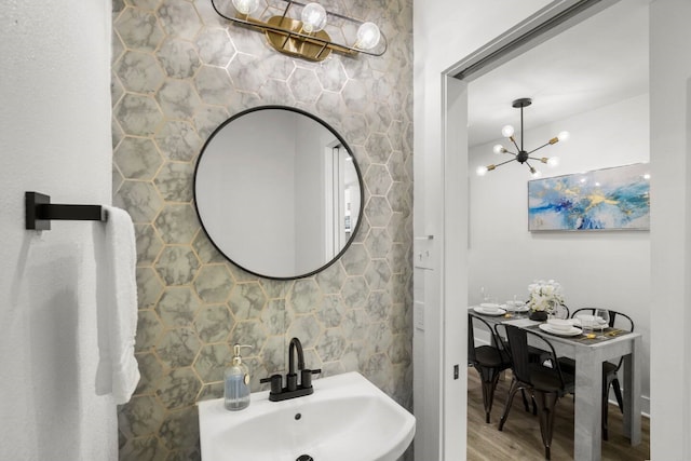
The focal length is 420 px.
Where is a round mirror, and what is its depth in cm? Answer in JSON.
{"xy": [279, 192], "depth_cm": 141.0}
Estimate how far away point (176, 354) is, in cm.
126.2
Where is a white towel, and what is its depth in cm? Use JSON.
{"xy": [118, 308], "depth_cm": 79.2}
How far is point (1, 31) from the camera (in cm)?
61.3
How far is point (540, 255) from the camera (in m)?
3.609
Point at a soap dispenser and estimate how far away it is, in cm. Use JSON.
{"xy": [236, 382], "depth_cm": 125.9}
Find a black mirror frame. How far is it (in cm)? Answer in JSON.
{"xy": [341, 141], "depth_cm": 149.2}
